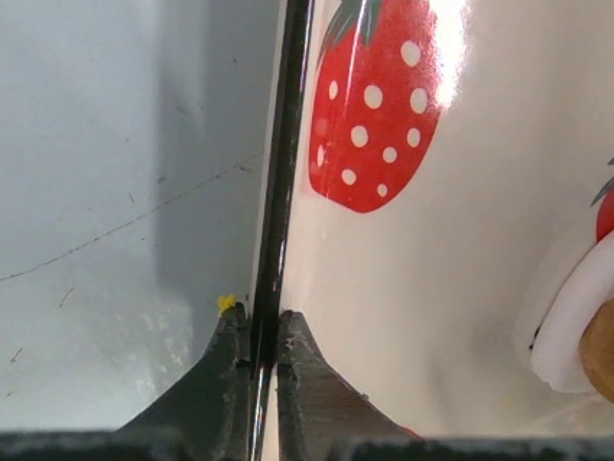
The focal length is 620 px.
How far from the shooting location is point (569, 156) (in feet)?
0.62

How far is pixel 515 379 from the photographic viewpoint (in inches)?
9.16

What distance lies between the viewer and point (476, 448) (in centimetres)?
3.4

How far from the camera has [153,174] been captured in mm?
128

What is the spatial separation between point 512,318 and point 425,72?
0.10 meters

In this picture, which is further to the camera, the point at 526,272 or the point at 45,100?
the point at 526,272

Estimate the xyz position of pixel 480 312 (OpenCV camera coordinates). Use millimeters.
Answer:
(56, 27, 204)

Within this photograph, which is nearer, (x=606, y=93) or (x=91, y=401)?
(x=91, y=401)

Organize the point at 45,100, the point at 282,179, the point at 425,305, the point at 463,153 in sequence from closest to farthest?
the point at 45,100 < the point at 282,179 < the point at 463,153 < the point at 425,305

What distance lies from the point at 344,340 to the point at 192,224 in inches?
2.39

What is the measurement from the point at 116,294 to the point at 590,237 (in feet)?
0.52

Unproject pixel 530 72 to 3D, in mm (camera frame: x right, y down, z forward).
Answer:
(58, -41, 164)

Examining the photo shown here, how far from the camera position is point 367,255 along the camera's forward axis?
0.17 metres

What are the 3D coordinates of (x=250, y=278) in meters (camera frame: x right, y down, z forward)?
(-0.014, 0.012, 0.155)

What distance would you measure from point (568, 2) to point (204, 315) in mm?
120

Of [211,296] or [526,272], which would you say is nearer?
[211,296]

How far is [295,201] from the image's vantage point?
0.15 meters

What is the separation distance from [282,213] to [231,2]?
0.153 feet

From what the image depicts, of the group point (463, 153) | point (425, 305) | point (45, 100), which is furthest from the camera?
point (425, 305)

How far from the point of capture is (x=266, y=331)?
127 mm

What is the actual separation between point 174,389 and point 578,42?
139mm

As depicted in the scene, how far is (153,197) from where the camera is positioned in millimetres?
131

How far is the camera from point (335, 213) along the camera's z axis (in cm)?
15.3
